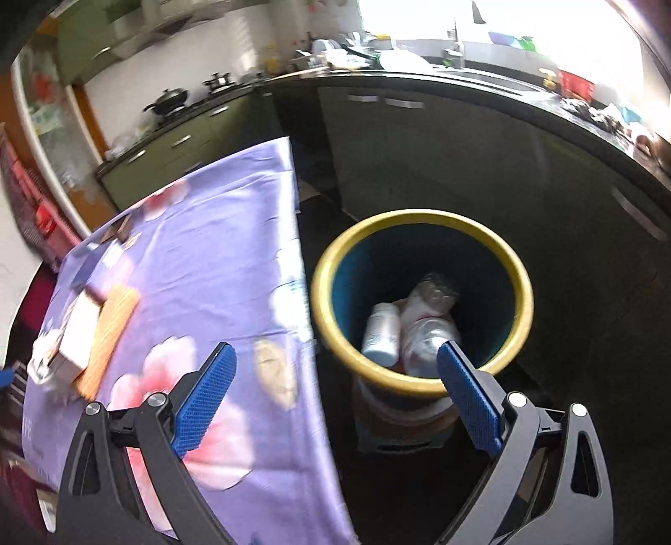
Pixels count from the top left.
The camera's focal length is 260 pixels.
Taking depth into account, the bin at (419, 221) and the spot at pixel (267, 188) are 20.4 centimetres apart.
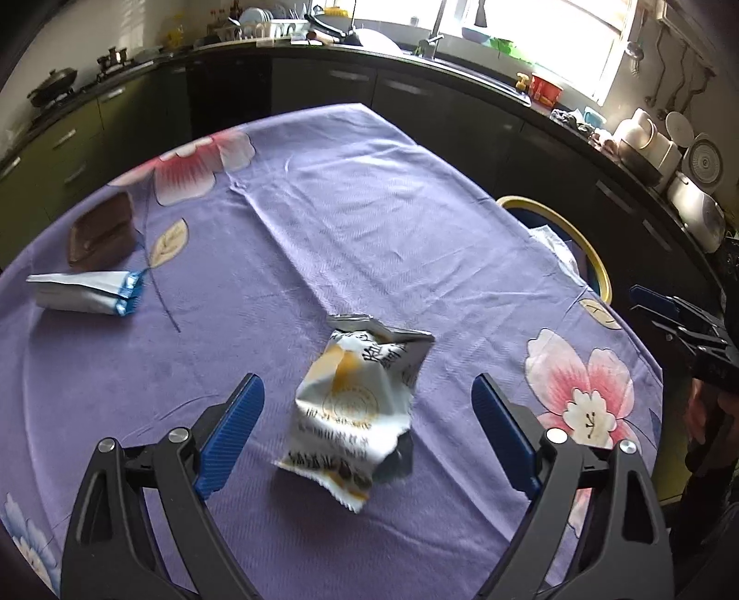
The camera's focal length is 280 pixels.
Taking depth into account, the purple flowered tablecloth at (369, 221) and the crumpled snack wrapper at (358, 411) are 15.5 centimetres apart.
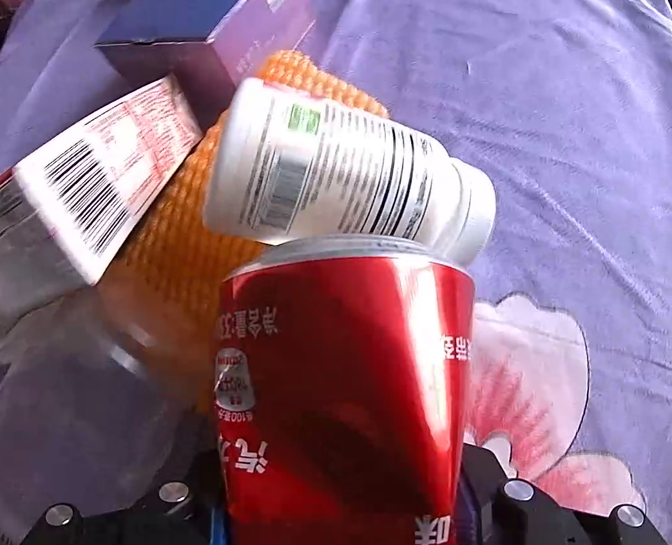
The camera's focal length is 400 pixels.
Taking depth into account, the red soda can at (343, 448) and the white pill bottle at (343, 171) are 6.7 centimetres apart.
